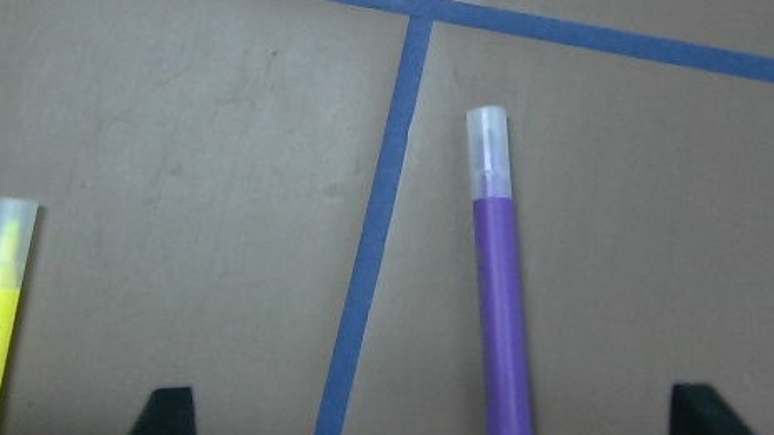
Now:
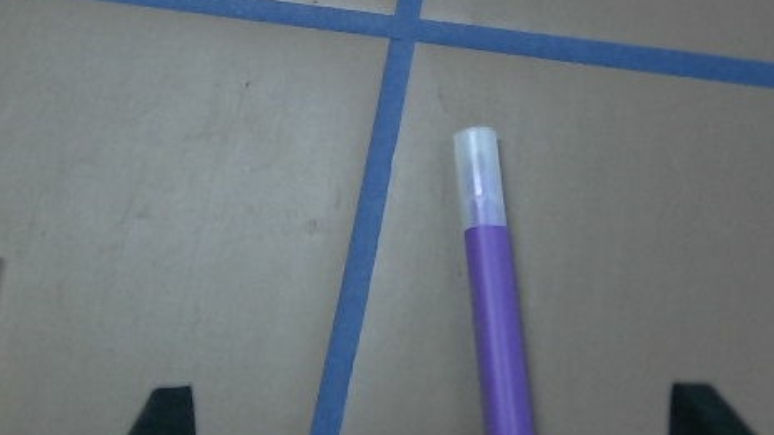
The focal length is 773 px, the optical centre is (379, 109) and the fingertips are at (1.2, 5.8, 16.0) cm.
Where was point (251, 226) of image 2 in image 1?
[277, 187]
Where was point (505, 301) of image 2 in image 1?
[508, 267]
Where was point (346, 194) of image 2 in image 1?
[365, 162]
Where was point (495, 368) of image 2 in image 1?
[496, 327]
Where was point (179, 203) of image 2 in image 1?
[209, 162]
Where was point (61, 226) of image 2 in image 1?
[99, 179]
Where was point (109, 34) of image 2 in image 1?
out of view
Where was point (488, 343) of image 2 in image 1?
[491, 305]
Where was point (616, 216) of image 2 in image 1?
[611, 192]
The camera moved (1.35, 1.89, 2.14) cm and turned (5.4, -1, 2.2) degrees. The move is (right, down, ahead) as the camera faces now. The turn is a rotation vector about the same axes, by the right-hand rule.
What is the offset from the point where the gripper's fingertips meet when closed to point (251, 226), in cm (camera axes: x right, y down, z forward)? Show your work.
In image 1: (277, 187)
Lens distortion: small
Corrected for the turn = (277, 187) rotated by (-5.4, 1, -2.2) degrees = (294, 265)
Disparity in x = 294 - 251 = 43 px
Pixels from centre = 294 - 379 = -85 px
Depth = (focal length * move right - pixels from centre * move ahead) / disparity = (773 * 1.35 - (-85) * 2.14) / 43 = (1043.55 - (-181.9)) / 43 = 1225.45 / 43 = 28.5 cm
Right of the camera = (x - centre x) * depth / focal length = (251 - 379) * 28.5 / 773 = -4.7 cm
Down from the camera = (y - centre y) * depth / focal length = (226 - 109) * 28.5 / 773 = 4.3 cm
From the fingertips = (right, down, depth) - fingertips = (-4.7, 4.3, 28.5) - (1.2, 5.8, 16.0) = (-5.9, -1.5, 12.5) cm
Between the fingers? no
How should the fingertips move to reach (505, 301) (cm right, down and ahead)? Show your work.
In image 1: (508, 267)
Lens distortion: small
Corrected for the turn = (508, 267) rotated by (-5.4, 1, -2.2) degrees = (533, 340)
Disparity in y = 340 - 301 = 39 px
Pixels from centre = 340 - 109 = 231 px
Depth = (focal length * move down - pixels from centre * move ahead) / disparity = (773 * 1.89 - 231 * 2.14) / 39 = (1460.97 - 494.34) / 39 = 966.63 / 39 = 24.8 cm
Right of the camera = (x - centre x) * depth / focal length = (505 - 379) * 24.8 / 773 = 4.0 cm
Down from the camera = (y - centre y) * depth / focal length = (301 - 109) * 24.8 / 773 = 6.2 cm
From the fingertips = (right, down, depth) - fingertips = (4.0, 6.2, 24.8) - (1.2, 5.8, 16.0) = (2.8, 0.4, 8.8) cm
Between the fingers? no
